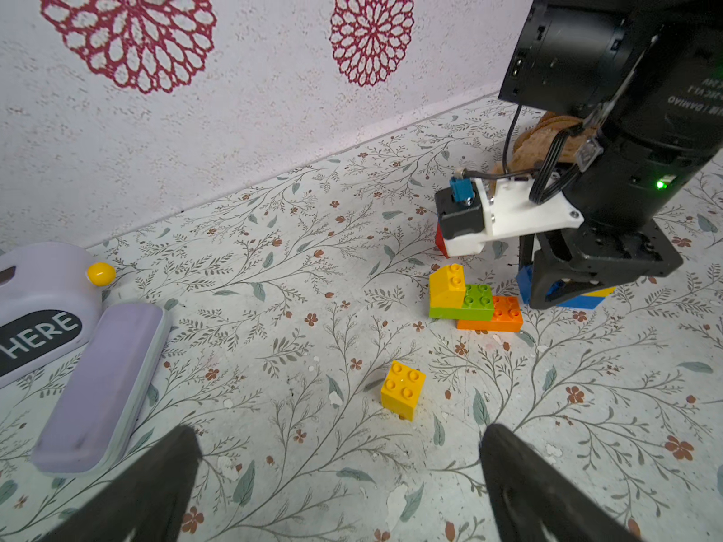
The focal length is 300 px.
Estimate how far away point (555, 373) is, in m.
0.296
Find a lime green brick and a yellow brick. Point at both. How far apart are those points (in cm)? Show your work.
Lime green brick: at (477, 307), depth ≈ 31.0 cm
Yellow brick: at (405, 380), depth ≈ 27.4 cm
Offset in the image plane ≈ 9.9 cm
Depth offset = 31.0 - 27.4 = 3.6 cm
Straight-line distance = sqrt(offset in the image plane^2 + depth offset^2) = sqrt(9.9^2 + 3.6^2) = 10.5 cm
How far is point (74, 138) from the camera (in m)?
0.449
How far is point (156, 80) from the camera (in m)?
0.449
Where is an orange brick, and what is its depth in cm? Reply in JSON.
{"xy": [508, 320], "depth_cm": 31.4}
